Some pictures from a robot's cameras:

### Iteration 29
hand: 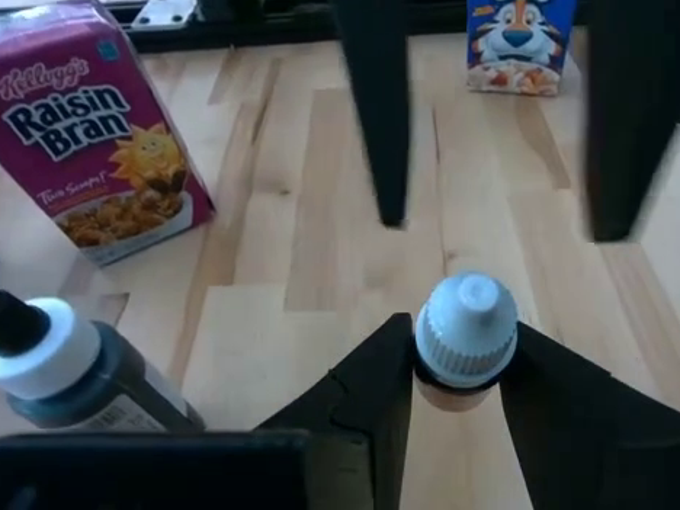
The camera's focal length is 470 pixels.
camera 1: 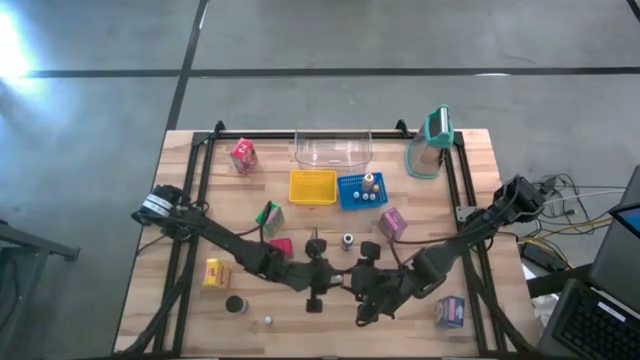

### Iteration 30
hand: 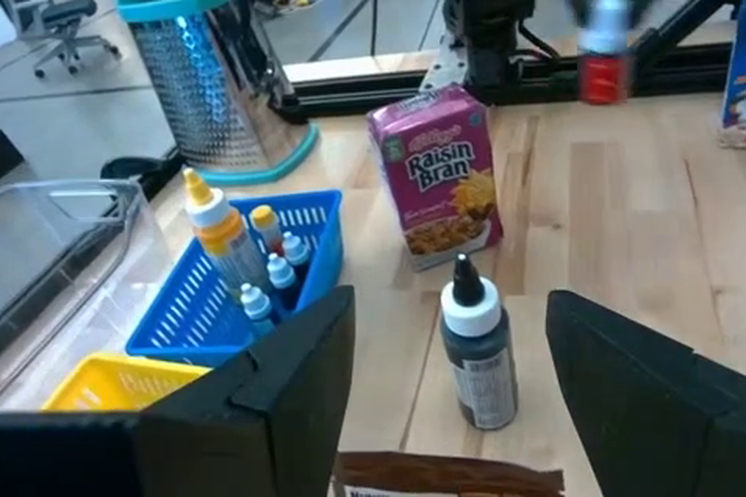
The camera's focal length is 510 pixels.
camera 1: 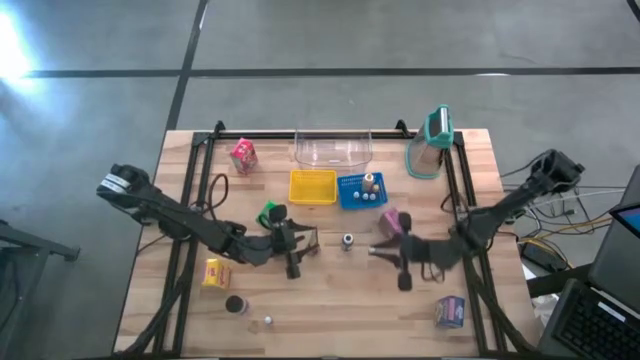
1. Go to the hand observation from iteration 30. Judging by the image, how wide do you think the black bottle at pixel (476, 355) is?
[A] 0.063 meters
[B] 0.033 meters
B
